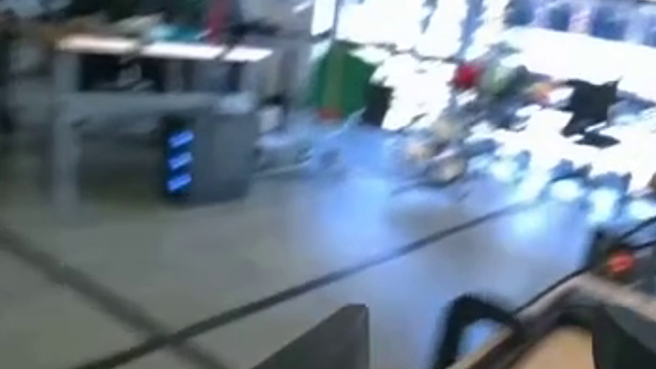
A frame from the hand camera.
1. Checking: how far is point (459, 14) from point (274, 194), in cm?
approximately 191.6 centimetres
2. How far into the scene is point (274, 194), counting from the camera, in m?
approximately 4.068 metres
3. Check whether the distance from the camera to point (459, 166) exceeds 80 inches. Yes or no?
yes
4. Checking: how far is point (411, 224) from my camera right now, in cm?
approximately 377.8 centimetres
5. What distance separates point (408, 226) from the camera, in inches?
approximately 146.7 inches
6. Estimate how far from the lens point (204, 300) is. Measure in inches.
approximately 99.8 inches
